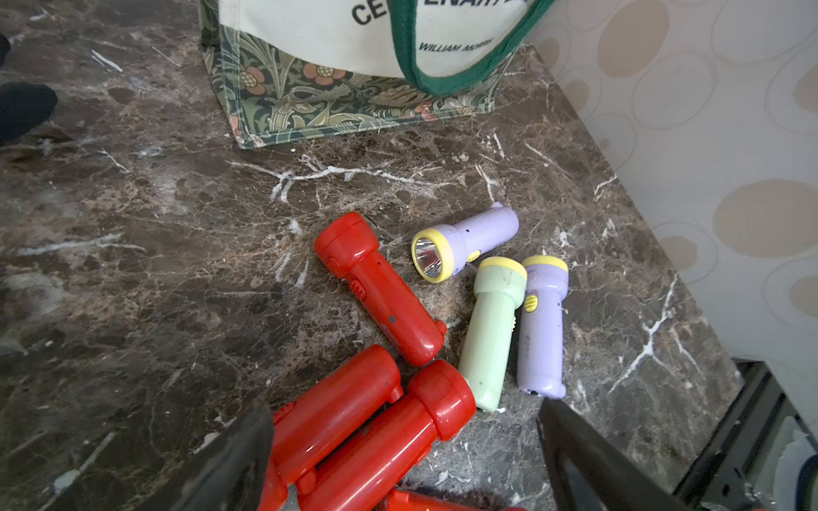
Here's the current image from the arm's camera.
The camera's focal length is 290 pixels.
In pixel coordinates where y counts downward from the top row, which of the green handle at [441, 86] or the lilac flashlight at [538, 360] has the smaller y value?
Options: the lilac flashlight | the green handle
Answer:
the green handle
After a horizontal flip of the picture, would the red flashlight at [347, 243] sit further to the right or left than the lilac flashlight at [538, 360]?
Options: right | left
Answer:
right
In the camera image, does the lilac flashlight at [538, 360] fail to be on the gripper's right?
Options: yes | no
Answer:
no
If the wrist camera were rolled a half turn about its viewing axis before the shot, which side of the red flashlight at [347, 243] would the pale green flashlight at [501, 274] appear on, right or left?
Options: right | left
Answer:
left
